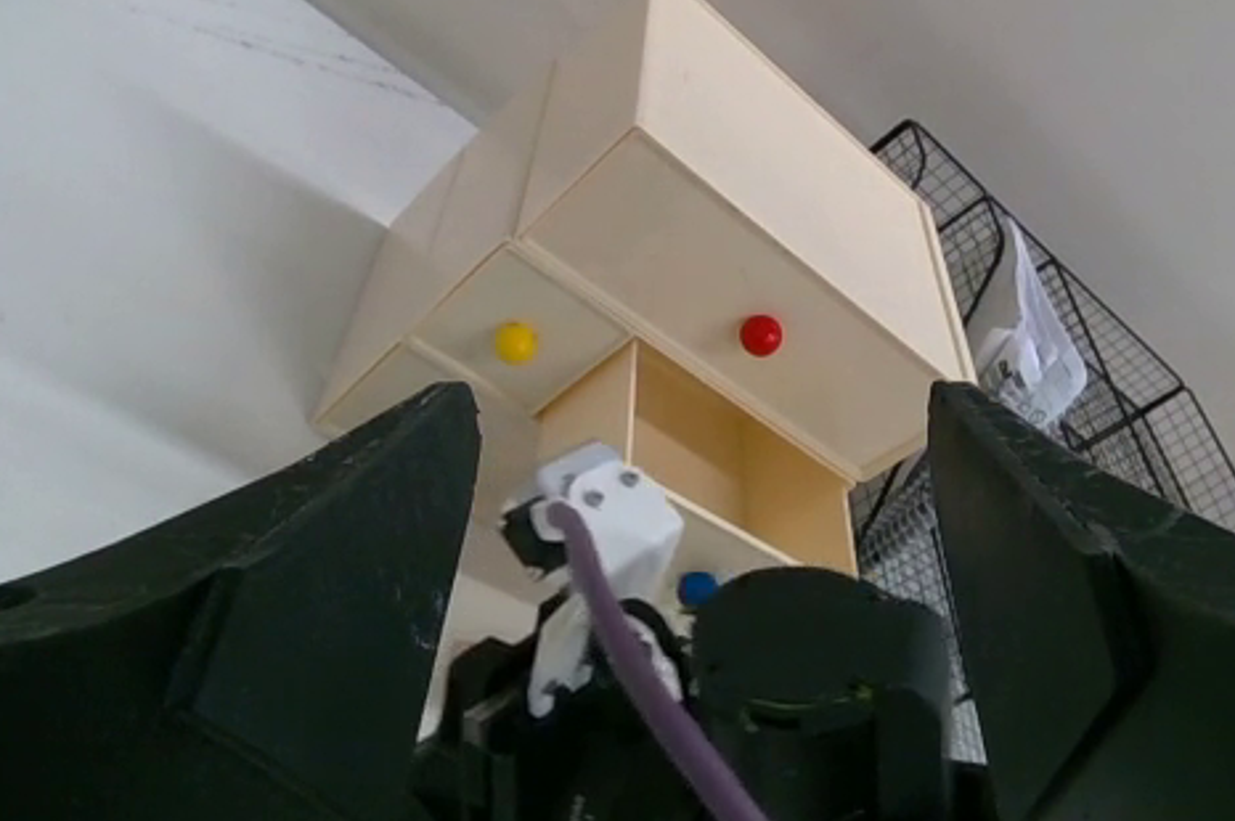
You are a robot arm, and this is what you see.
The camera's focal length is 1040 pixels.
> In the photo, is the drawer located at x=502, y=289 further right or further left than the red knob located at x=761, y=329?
Left.
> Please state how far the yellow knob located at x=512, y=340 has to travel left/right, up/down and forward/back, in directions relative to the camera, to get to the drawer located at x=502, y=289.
Left 0 in; up 1 in; back 0 in.
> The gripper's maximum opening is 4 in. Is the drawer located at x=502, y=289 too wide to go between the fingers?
No.
